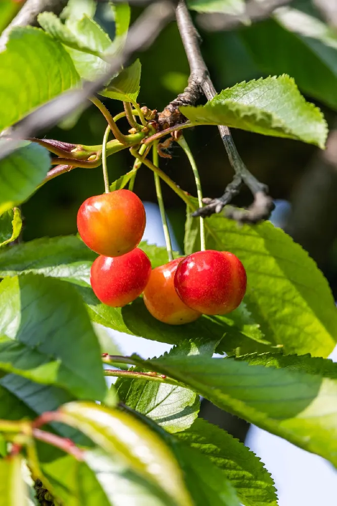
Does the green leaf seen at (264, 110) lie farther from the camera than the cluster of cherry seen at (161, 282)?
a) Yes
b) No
b
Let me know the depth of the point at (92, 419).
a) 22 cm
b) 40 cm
a
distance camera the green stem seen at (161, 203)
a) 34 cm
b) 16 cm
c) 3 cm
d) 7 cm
a
